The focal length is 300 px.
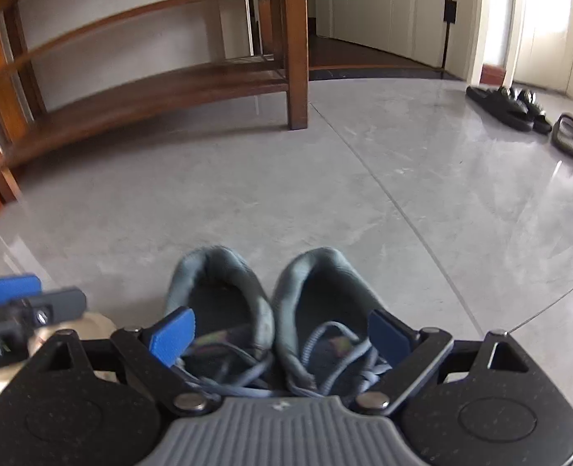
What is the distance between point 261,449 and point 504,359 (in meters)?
0.076

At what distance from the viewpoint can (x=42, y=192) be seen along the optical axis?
496 millimetres

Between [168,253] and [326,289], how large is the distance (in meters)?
0.216

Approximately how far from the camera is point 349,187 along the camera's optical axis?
1.465ft

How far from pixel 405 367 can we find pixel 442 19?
1.282m

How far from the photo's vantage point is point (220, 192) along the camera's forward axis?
0.448 metres

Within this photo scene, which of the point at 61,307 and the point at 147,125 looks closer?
the point at 61,307

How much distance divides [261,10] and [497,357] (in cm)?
78.8

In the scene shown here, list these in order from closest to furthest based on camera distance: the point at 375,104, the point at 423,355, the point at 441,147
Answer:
the point at 423,355 → the point at 441,147 → the point at 375,104

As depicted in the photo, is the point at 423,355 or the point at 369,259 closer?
the point at 423,355

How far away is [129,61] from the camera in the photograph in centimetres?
63.9

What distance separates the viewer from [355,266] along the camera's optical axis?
0.345m

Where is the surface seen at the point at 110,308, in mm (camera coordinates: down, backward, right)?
(86, -310, -204)

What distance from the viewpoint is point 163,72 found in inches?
26.42

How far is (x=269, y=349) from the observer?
0.191m

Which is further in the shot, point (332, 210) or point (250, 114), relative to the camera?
point (250, 114)

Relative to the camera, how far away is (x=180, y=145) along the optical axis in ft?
1.843

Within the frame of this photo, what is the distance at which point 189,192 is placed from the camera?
45.3 centimetres

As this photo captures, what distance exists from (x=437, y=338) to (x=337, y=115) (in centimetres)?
62.5

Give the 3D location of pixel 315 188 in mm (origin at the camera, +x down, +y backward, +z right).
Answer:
(-65, -447, 41)

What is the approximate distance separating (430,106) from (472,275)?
53.8 centimetres

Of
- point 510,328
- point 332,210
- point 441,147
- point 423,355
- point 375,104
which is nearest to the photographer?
point 423,355

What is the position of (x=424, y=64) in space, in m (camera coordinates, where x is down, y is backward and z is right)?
(-0.677, -1.029, 0.555)
